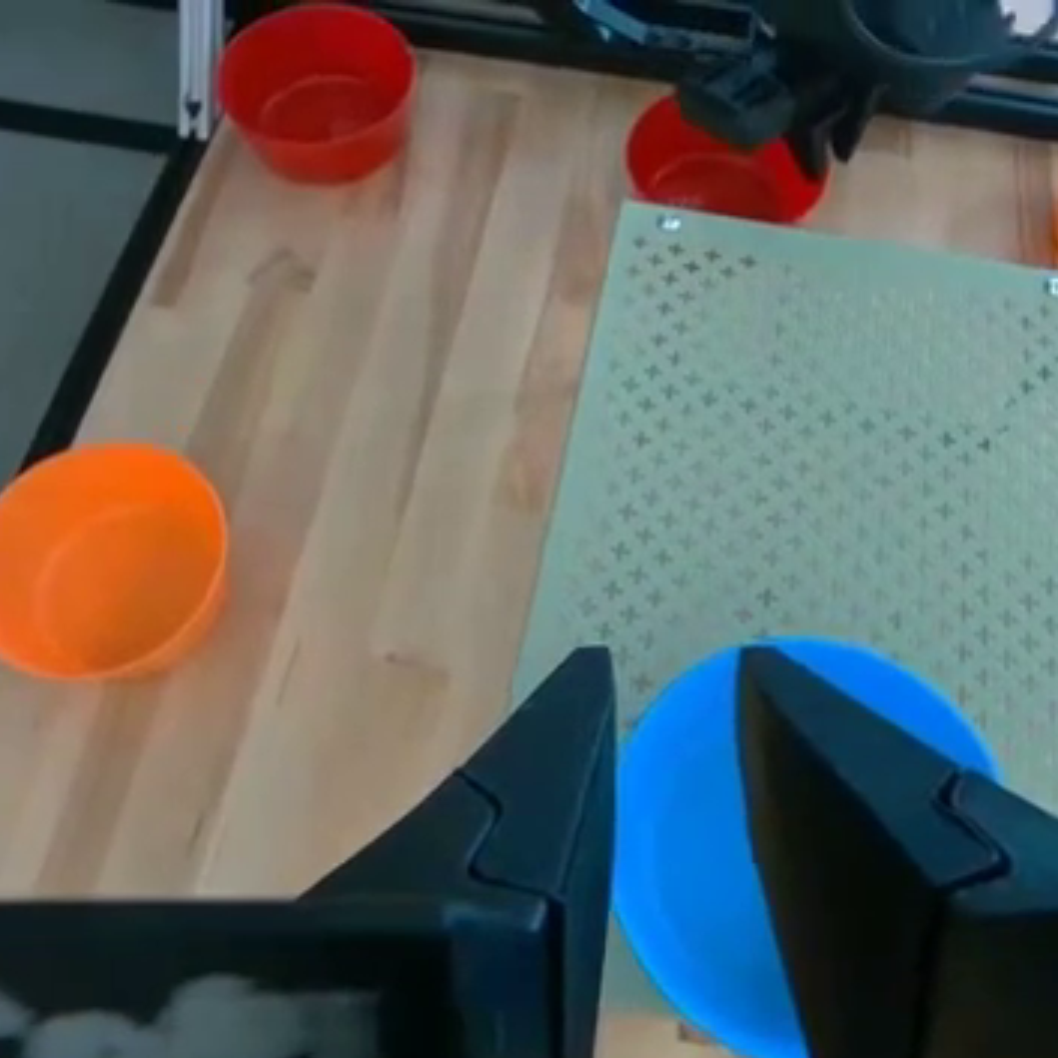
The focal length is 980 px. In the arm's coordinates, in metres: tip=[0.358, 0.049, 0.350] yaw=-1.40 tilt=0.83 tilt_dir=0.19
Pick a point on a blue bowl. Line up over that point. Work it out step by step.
Blue bowl: at (681, 870)
Going straight down, the gripper lands at: (649, 895)
Error right in the image ≈ 0.009 m
Error up in the image ≈ 0.008 m
Image right, in the arm's axes = (cos(yaw), sin(yaw)) = (cos(-1.40), sin(-1.40)) = (0.170, -0.985)
Image up, in the arm's axes = (-sin(yaw), cos(yaw)) = (0.985, 0.170)
Move = error right × image right + error up × image up = 0.009 × (0.170, -0.985) + 0.008 × (0.985, 0.170) = (0.009, -0.008) m
New position = tip + move = (0.358, 0.049) + (0.009, -0.008) = (0.367, 0.041) m
Distance to move = √(0.009² + (-0.008)²) = 0.012 m
Lined up before the move (within 0.02 m)? 0.012 < 0.02, so yes
